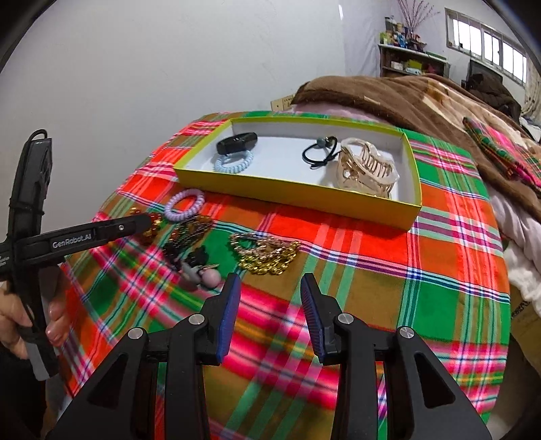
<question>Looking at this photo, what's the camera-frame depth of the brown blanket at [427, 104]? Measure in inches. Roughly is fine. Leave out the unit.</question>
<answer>15</answer>
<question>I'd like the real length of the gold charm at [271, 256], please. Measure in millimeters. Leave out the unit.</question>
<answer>51</answer>
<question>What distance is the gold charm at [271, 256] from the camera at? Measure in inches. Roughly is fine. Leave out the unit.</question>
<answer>7</answer>
